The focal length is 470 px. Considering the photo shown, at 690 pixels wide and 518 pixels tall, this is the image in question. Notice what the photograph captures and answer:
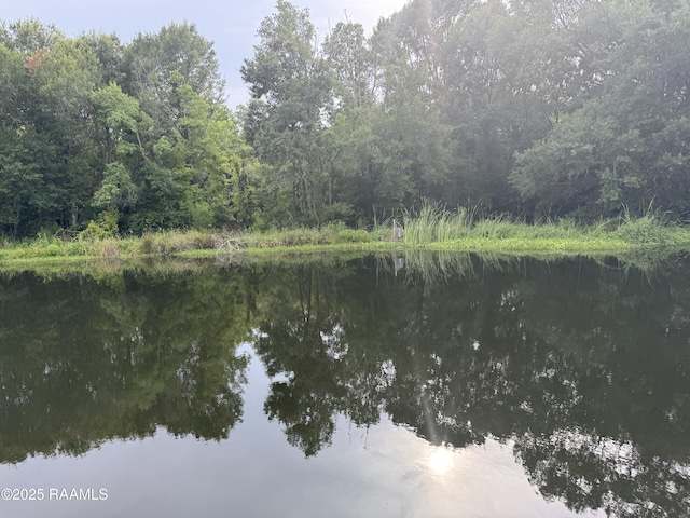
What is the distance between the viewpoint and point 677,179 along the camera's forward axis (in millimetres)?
18812

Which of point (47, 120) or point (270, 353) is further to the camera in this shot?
point (47, 120)

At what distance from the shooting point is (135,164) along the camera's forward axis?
2375 cm

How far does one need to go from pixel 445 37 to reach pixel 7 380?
2656cm

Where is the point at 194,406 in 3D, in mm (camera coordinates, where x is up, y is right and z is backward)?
(-1379, -1409, -4418)

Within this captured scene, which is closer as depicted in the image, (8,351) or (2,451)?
(2,451)

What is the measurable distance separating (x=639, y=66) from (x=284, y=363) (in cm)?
1801

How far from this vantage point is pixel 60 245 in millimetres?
20188

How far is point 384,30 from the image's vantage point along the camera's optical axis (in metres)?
28.8

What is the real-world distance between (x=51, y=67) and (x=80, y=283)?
52.2ft

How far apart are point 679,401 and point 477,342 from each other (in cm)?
217

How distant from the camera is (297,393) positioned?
4.59 m

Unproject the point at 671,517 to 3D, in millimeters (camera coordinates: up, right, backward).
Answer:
(-1460, 1844, -2666)

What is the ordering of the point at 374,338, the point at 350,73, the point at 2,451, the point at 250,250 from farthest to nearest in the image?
the point at 350,73
the point at 250,250
the point at 374,338
the point at 2,451

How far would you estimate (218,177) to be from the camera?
2462cm

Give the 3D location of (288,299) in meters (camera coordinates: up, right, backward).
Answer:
(-0.77, -1.08, -8.96)

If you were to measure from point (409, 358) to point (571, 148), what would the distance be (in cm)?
1637

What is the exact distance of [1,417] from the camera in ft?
14.3

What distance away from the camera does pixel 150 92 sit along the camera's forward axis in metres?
25.1

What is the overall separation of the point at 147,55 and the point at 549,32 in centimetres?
2120

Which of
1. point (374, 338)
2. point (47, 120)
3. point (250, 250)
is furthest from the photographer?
point (47, 120)

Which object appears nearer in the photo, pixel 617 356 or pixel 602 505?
pixel 602 505

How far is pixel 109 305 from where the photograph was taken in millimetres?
9086
